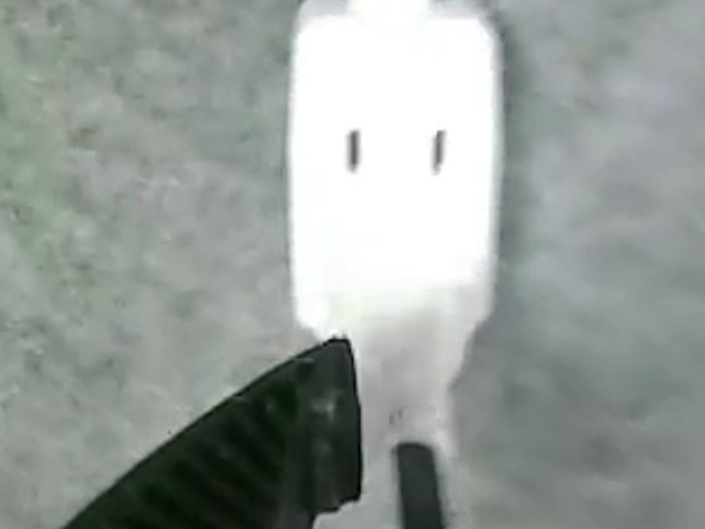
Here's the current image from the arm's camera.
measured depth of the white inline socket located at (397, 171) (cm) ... 15.4
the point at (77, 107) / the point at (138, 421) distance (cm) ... 5.8
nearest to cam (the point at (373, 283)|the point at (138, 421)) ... point at (373, 283)
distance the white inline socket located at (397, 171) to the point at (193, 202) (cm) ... 3.9
